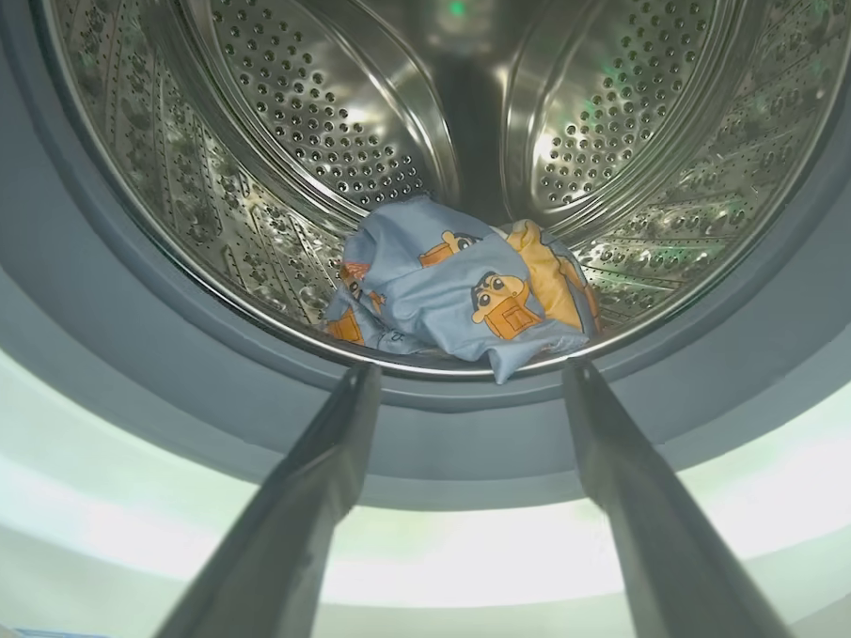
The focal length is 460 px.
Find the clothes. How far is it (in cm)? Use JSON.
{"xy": [461, 288], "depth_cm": 28.2}
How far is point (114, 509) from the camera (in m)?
0.18
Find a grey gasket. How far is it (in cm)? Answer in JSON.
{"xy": [117, 329], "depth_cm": 15.6}
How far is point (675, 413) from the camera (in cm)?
21.1
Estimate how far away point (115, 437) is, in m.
0.15
